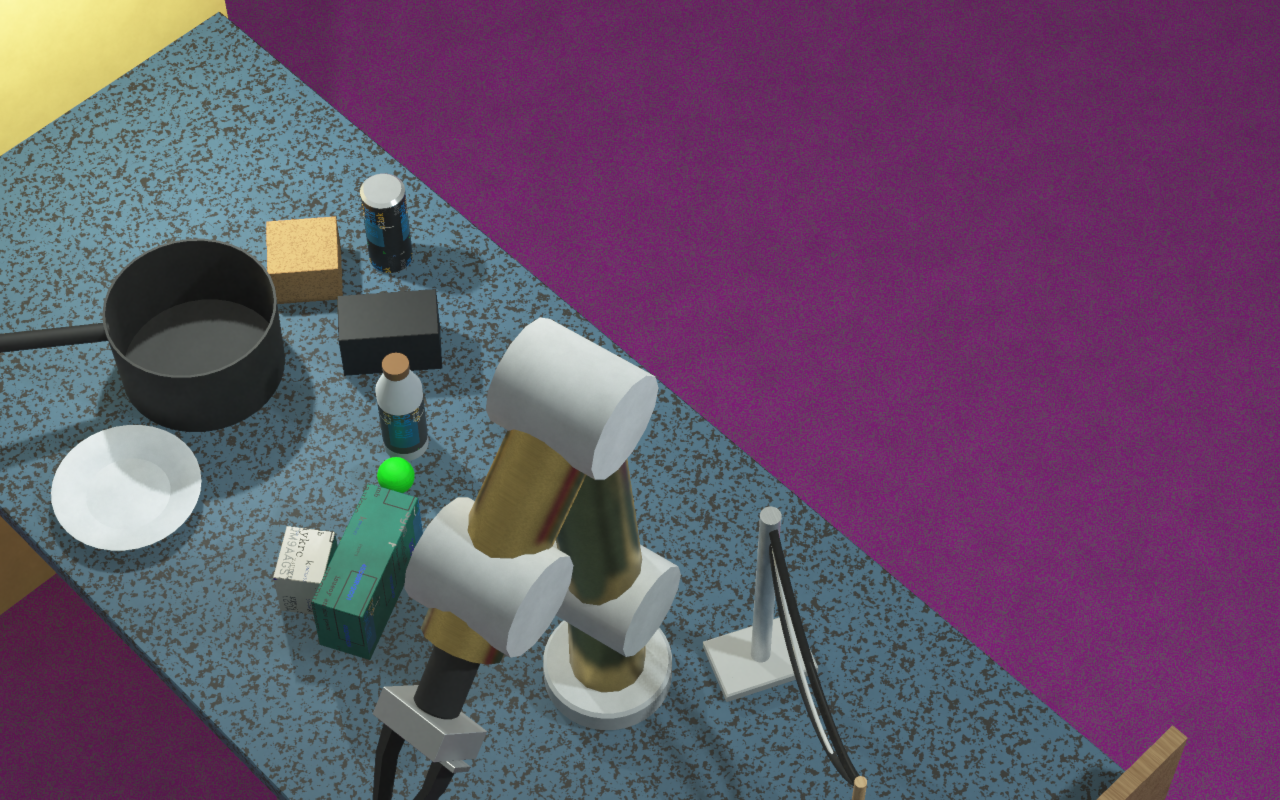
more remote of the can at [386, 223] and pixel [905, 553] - Pixel [905, 553].
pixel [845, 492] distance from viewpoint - 4.06 m.
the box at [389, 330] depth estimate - 3.05 m.
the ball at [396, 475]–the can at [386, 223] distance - 0.32 m.
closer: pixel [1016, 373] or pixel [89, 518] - Pixel [89, 518].
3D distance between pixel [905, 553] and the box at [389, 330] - 1.22 m.
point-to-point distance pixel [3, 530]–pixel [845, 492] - 1.27 m.
